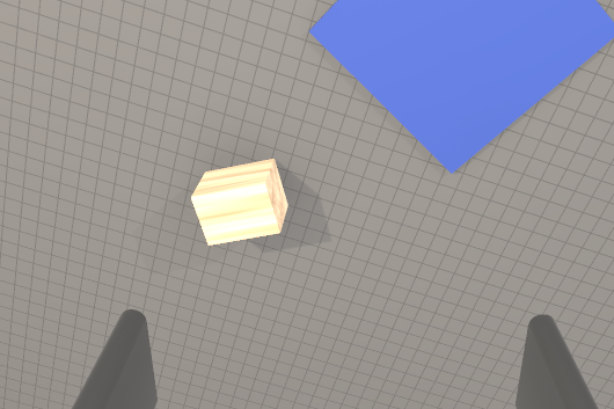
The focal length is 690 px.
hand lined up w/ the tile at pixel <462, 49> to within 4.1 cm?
nope

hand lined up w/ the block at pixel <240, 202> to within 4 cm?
nope

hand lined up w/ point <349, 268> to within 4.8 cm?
nope

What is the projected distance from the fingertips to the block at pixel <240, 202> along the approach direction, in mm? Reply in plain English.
The forward distance from the fingertips along the gripper's pointing direction to the block at pixel <240, 202> is 195 mm.

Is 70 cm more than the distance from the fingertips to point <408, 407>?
yep

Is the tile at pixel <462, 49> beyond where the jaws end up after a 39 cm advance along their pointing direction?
nope

